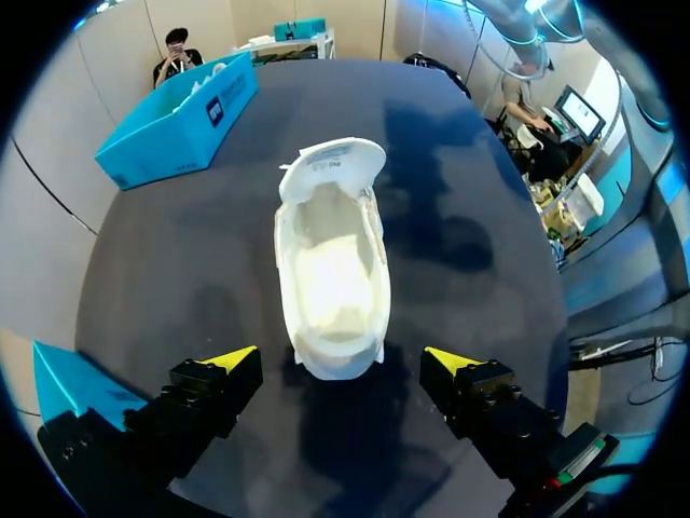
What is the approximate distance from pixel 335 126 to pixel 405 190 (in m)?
0.201

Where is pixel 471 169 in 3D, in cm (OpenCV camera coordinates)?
(24.1, -17.7, 35.1)

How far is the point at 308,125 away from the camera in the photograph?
390mm

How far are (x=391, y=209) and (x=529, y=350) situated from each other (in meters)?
0.291

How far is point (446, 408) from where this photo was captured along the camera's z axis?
0.070 m

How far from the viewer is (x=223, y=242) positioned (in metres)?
0.286

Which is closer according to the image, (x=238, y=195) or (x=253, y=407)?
(x=253, y=407)

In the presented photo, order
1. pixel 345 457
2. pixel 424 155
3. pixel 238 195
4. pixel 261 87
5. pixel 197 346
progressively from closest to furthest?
pixel 345 457
pixel 197 346
pixel 238 195
pixel 424 155
pixel 261 87

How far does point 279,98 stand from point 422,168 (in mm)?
404

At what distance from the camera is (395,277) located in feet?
0.881

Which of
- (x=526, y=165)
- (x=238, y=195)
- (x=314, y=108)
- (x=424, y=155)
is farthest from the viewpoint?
(x=526, y=165)

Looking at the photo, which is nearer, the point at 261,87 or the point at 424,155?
the point at 424,155

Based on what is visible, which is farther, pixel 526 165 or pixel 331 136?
pixel 526 165

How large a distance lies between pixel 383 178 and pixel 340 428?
34.2cm

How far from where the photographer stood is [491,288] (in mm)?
263

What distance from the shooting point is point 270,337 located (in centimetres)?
23.9

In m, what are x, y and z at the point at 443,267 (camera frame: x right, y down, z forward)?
(0.130, 0.003, 0.274)

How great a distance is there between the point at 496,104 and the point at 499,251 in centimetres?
199.3

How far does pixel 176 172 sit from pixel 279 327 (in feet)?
1.233

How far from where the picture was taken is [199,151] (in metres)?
0.315

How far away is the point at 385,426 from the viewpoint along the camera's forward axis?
201mm

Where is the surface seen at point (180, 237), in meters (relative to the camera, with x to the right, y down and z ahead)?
(-0.253, -0.042, 0.289)

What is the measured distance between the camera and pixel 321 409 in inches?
8.23
